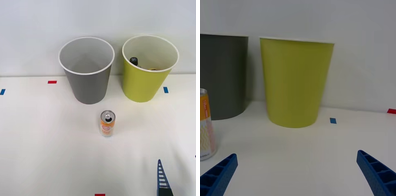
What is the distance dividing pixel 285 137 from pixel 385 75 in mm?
409

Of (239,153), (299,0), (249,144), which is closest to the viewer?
(239,153)

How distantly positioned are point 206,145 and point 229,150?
0.180ft

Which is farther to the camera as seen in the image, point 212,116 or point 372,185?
point 212,116

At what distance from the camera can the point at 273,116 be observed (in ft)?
1.515

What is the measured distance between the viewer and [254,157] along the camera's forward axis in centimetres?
32.9

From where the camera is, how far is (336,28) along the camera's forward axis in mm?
513

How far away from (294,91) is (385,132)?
299 mm

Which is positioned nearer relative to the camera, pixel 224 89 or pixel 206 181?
pixel 206 181

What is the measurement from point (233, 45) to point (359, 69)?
399mm

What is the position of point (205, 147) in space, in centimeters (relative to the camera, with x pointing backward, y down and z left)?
(-29.9, 9.5, 17.6)

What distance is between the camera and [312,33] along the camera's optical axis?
1.709 feet

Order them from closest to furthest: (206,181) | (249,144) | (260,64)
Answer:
(206,181), (249,144), (260,64)

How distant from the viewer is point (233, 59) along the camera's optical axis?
42.6 centimetres

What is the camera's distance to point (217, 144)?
35.9 cm

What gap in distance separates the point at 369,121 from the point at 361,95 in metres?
0.107

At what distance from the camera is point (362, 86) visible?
580 millimetres

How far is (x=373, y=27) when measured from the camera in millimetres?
508

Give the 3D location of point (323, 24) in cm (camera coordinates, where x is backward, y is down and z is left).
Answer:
(-51.0, -22.6, -7.7)

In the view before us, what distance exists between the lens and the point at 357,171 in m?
0.314

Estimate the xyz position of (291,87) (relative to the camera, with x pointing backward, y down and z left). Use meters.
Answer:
(-0.404, -0.025, 0.016)

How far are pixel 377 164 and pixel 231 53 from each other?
406 mm

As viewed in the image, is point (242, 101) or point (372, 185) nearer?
point (372, 185)
